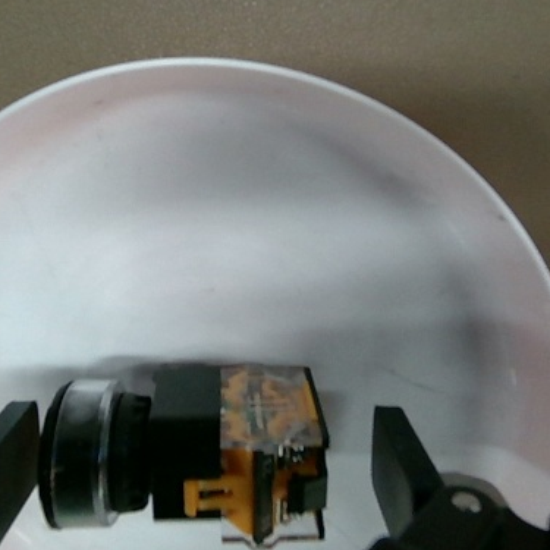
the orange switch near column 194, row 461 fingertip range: 1.4 inches
